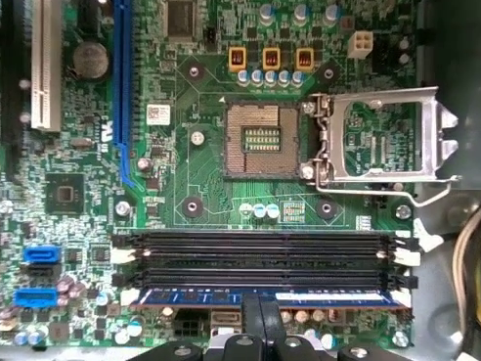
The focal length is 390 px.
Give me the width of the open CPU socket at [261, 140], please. Probably around 0.040 m.
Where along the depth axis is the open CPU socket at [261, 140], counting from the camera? 0.215 m from the camera.
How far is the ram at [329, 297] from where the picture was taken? Roughly 0.197 m.
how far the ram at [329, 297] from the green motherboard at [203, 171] ~0.095 m
